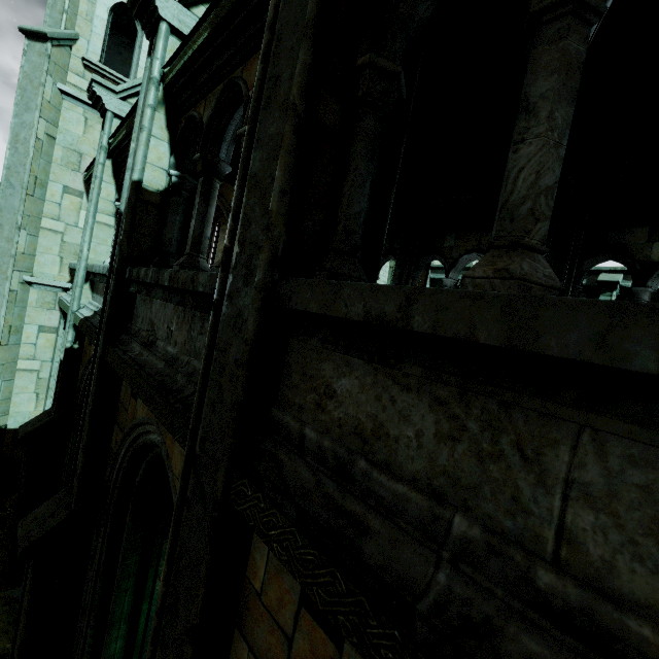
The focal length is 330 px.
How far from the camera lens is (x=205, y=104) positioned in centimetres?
354

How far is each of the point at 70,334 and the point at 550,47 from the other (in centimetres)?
766

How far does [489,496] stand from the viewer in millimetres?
993

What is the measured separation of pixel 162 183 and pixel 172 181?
5.0 inches

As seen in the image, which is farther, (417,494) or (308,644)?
(308,644)

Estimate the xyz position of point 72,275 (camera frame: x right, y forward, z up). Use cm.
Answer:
(-689, 884, 145)

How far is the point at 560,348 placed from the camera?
78 cm

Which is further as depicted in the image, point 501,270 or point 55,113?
point 55,113

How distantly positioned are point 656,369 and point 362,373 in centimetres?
90

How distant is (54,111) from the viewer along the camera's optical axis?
8.01 m

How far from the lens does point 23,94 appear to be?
7.59 metres

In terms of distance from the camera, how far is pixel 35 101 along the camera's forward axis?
7.59m

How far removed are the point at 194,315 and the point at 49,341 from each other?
8.67m

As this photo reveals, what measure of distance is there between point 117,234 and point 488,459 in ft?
15.5

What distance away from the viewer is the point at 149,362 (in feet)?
9.99

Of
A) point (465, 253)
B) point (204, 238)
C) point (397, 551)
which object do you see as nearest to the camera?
point (397, 551)

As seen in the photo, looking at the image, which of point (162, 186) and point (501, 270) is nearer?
point (501, 270)

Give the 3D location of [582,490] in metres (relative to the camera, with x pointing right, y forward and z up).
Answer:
(0.65, 0.84, -0.41)

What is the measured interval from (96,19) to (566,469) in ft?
42.3

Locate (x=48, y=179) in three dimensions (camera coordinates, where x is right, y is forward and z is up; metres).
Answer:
(-7.01, 8.23, 3.74)

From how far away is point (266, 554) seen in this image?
68.1 inches

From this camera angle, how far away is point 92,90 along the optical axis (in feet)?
19.4

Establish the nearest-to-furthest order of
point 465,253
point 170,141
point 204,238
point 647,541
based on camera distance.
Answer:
point 647,541 < point 204,238 < point 170,141 < point 465,253
